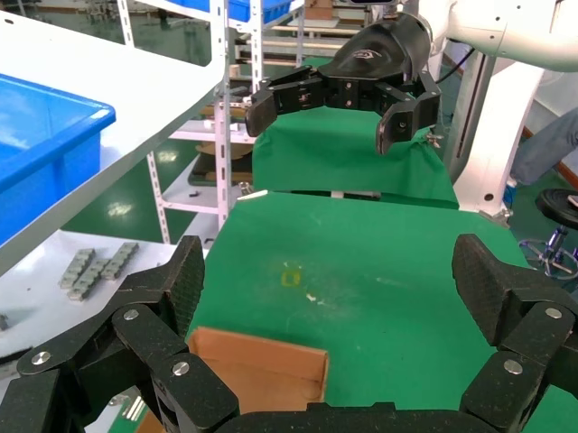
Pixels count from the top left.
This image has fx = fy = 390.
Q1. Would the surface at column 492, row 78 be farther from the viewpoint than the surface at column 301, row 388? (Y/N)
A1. Y

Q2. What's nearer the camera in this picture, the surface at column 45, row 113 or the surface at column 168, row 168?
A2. surface at column 45, row 113

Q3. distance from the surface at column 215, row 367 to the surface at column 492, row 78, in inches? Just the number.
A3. 65.6

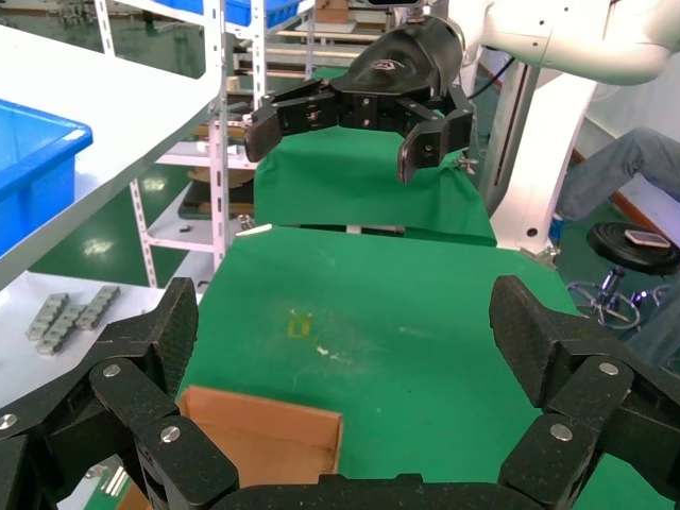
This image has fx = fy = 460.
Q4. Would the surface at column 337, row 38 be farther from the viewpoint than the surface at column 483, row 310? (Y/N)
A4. Y

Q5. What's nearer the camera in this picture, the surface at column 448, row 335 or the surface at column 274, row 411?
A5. surface at column 274, row 411

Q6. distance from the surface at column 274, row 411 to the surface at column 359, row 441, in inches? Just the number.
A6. 4.2

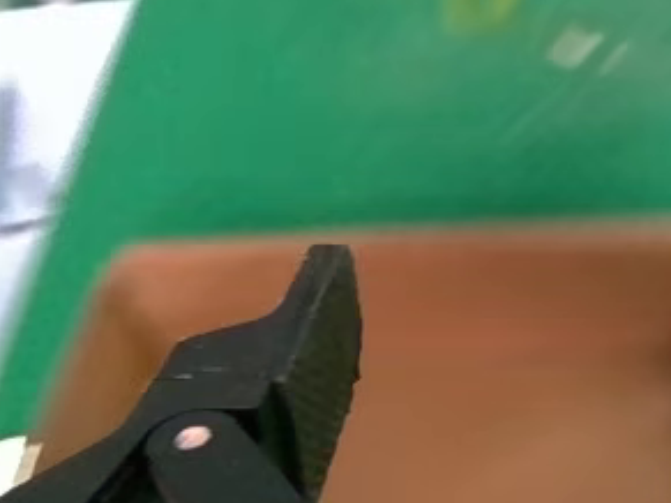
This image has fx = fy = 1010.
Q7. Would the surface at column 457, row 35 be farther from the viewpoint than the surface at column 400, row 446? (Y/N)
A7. Y

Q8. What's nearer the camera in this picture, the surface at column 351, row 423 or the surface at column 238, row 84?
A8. surface at column 351, row 423

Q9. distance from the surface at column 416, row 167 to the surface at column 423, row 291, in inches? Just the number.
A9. 3.6

